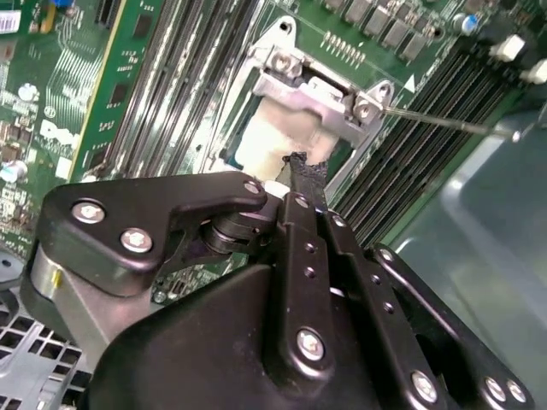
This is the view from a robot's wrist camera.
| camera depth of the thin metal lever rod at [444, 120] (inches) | 6.7 |
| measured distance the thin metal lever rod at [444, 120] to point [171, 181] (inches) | 5.6 |
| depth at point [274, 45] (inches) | 5.9 |
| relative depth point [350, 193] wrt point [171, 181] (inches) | 3.8 |
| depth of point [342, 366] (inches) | 2.8 |
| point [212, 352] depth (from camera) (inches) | 2.4 |
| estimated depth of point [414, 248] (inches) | 7.6 |
